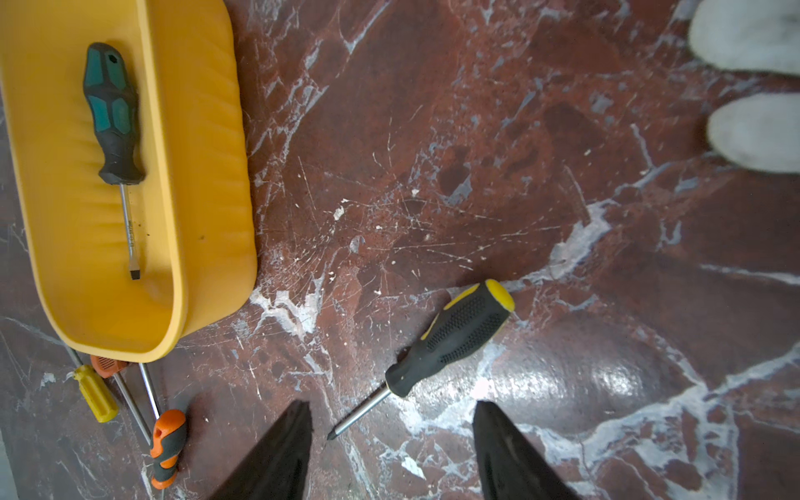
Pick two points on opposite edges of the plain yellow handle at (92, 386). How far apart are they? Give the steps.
Physical size ≈ 6.8 cm
Edges: (80, 366), (111, 419)
Apparent size = √((111 - 80)² + (419 - 366)²) = 61 px
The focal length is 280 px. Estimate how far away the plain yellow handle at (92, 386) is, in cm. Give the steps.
Depth = focal length · physical size / apparent size = 280 · 6.8 / 61 = 31.2 cm
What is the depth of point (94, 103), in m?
0.22
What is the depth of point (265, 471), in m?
0.07
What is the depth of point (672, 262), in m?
0.12
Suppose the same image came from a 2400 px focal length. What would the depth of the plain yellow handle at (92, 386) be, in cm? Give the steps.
Depth = focal length · physical size / apparent size = 2400 · 6.8 / 61 = 267.5 cm
